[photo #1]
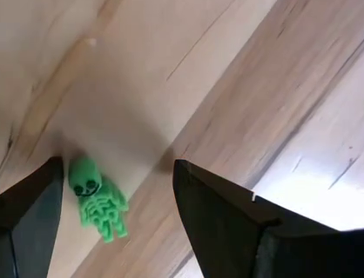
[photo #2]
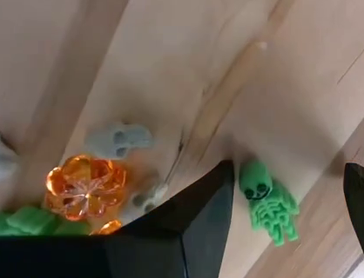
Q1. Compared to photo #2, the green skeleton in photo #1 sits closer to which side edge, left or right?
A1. Left

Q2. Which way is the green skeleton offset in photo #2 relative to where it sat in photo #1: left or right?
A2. Right

